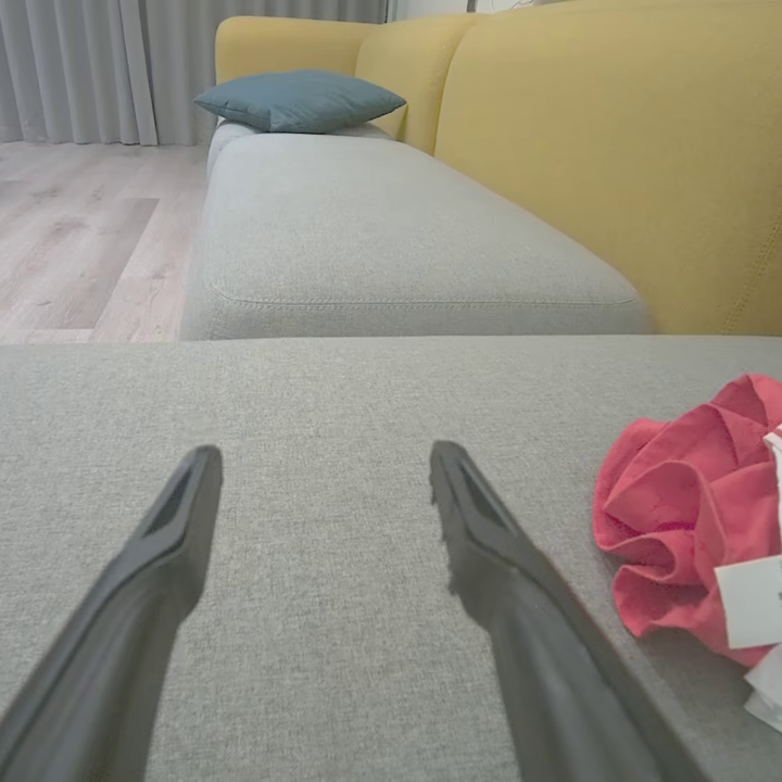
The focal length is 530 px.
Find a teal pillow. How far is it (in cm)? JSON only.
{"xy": [298, 99], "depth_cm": 148.6}
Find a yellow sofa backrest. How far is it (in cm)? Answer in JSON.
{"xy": [713, 163], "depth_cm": 59.4}
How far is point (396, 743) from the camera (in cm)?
16.6
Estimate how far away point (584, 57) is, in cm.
82.6
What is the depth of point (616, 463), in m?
0.257
